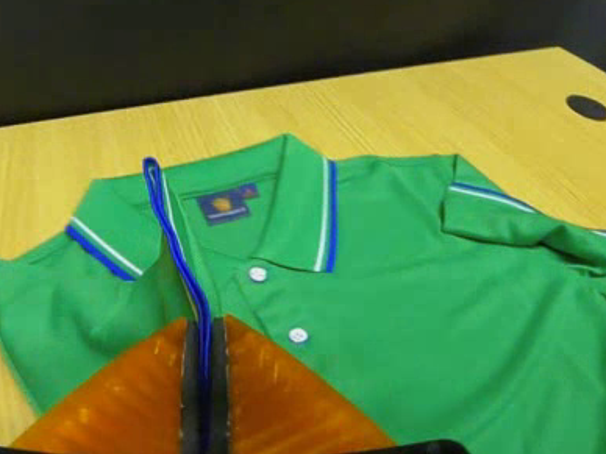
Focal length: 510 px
Please tell me the depth of the surface at (300, 194) as seen from the camera. Approximately 28.9 centimeters
If you measured from the camera, how much farther would the surface at (461, 77) be than the surface at (330, 247)? Approximately 18.8 centimeters
How much further away from here is the surface at (464, 294) than the surface at (47, 317)? Approximately 4.5 centimeters
Guess how far the surface at (541, 364) is from the lens. Approximately 21.2 centimeters
How far is the surface at (420, 406) from where the picture was taken? Approximately 19.6 centimeters
What's the as-the-crow-flies distance from the surface at (461, 77) to the surface at (541, 364)? Approximately 34.3 centimeters
So how far is the surface at (47, 317) from the surface at (420, 406)? Approximately 16.6 centimeters
